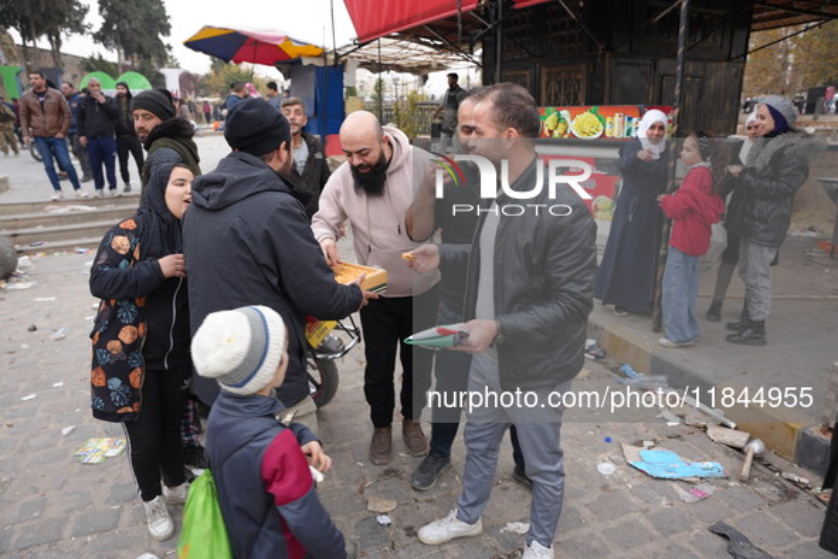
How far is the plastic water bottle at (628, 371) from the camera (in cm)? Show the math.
Endpoints: (619, 365), (636, 378)
Real size ≈ 16.8 cm
Apparent size = sqrt((636 - 619)^2 + (378 - 365)^2) = 21 px
Focal length ≈ 550 px
Distance from the camera = focal length * real size / apparent size = 550 * 16.8 / 21 = 440.0 cm
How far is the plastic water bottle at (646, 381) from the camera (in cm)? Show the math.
Endpoints: (618, 382), (668, 382)
Real size ≈ 38.3 cm
Apparent size = 668 - 618 = 50 px
Distance from the camera = focal length * real size / apparent size = 550 * 38.3 / 50 = 421.3 cm
